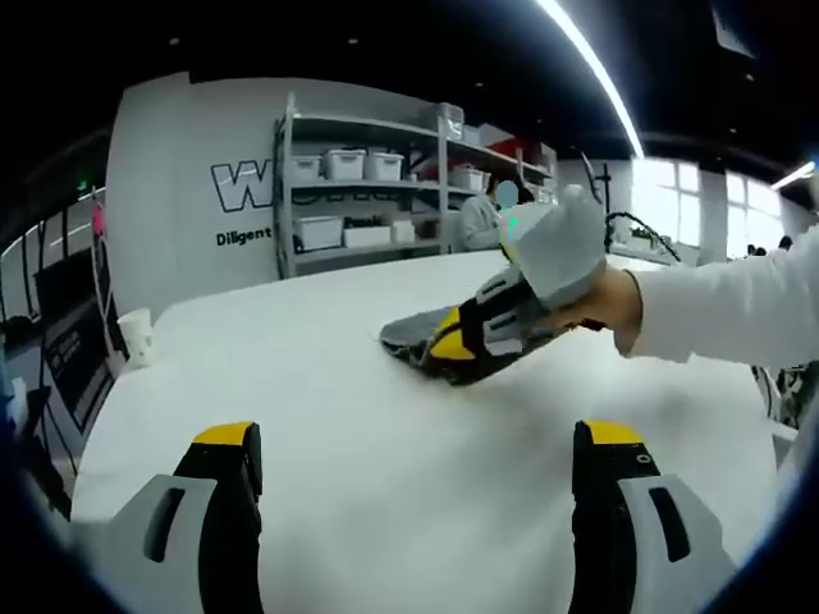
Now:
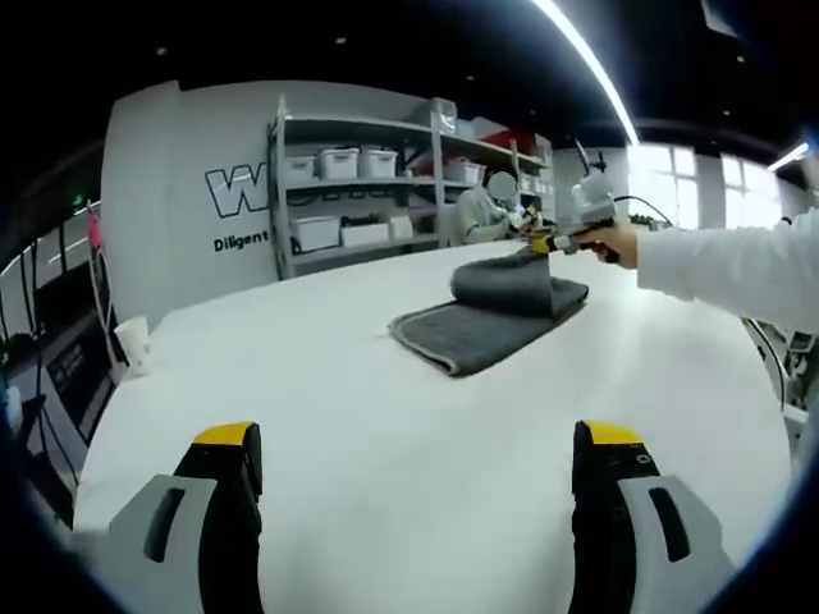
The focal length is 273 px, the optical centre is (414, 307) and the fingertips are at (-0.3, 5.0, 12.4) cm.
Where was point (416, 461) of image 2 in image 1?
[415, 464]
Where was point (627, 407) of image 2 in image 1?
[621, 416]
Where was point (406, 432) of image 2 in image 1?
[405, 437]
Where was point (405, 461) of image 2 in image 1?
[404, 464]
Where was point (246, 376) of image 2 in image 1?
[248, 375]
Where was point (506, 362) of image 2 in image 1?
[504, 372]
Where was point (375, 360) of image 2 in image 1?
[373, 364]
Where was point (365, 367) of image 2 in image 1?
[365, 371]
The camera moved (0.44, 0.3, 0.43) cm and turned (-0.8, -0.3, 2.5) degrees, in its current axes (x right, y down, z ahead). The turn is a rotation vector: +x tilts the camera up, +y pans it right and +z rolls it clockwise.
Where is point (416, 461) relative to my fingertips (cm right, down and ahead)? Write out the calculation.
Match in image 1: (415, 464)
Lens distortion: too large to triangulate
Depth by eye ≈ 17.3 cm
Right of the camera ≈ 0.1 cm
Down from the camera ≈ 11.0 cm
Offset = (right, down, depth) - fingertips = (0.1, 11.0, 17.3) - (-0.3, 5.0, 12.4) = (0.4, 6.0, 4.9) cm
Is that point where the fingertips would close? no
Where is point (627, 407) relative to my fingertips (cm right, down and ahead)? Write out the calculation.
Match in image 1: (621, 416)
Lens distortion: too large to triangulate
Depth by eye ≈ 18.1 cm
Right of the camera ≈ 19.6 cm
Down from the camera ≈ 9.3 cm
Offset = (right, down, depth) - fingertips = (19.6, 9.3, 18.1) - (-0.3, 5.0, 12.4) = (19.9, 4.3, 5.7) cm
Is that point where the fingertips would close? no
